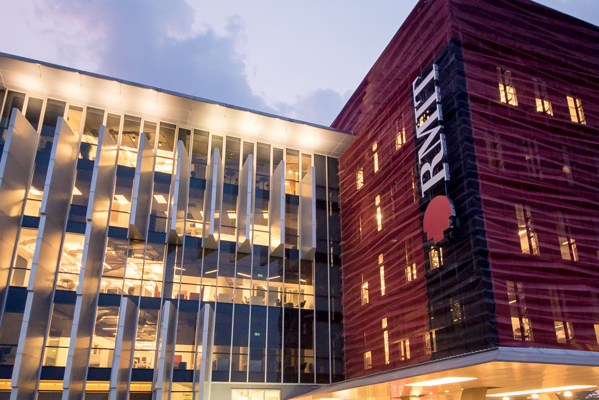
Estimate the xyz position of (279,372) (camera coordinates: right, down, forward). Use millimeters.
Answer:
(-1202, 10744, 27857)

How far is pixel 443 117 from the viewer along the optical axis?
21.9m

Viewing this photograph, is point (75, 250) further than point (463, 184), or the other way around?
point (75, 250)

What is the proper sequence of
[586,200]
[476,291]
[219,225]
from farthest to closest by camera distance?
1. [219,225]
2. [586,200]
3. [476,291]

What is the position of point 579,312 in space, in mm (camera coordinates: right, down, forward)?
(11806, 4767, 18586)

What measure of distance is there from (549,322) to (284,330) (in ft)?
52.9

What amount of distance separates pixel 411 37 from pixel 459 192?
10.7 metres

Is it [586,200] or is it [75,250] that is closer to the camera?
[586,200]

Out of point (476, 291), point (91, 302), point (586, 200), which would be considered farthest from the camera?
point (91, 302)

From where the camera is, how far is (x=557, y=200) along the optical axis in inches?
816

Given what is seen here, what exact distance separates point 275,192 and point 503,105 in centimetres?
1588

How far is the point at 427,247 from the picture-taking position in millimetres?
21642

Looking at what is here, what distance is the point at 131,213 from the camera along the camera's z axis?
28006 millimetres

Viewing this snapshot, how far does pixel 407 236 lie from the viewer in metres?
23.6

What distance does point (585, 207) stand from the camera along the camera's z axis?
2130 centimetres

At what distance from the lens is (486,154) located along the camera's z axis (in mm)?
20317

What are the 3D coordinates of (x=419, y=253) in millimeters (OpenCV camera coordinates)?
(5909, 2702, 22424)

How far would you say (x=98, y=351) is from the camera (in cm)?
2526

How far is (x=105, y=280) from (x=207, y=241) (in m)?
6.34

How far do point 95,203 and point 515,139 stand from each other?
2267 cm

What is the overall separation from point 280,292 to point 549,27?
21.6 meters

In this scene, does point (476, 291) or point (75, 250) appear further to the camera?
point (75, 250)

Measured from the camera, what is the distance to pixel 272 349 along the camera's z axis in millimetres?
28234
